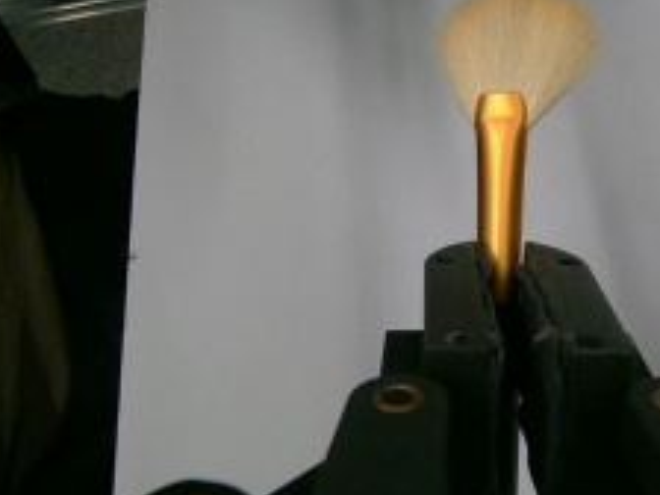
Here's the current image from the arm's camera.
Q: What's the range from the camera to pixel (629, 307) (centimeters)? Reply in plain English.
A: Estimated at 18.5 centimeters.
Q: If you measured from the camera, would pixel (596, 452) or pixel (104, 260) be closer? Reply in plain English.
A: Looks like pixel (596, 452).
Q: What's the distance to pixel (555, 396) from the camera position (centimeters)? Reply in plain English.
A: That's 6.9 centimeters.
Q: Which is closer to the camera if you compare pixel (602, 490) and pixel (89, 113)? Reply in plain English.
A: Pixel (602, 490), it seems.
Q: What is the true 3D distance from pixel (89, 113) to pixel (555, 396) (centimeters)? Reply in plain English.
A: About 40.2 centimeters apart.
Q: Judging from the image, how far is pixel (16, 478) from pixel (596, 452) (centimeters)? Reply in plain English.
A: I get 32.1 centimeters.
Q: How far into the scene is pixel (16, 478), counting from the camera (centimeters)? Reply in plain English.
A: Approximately 32.5 centimeters.
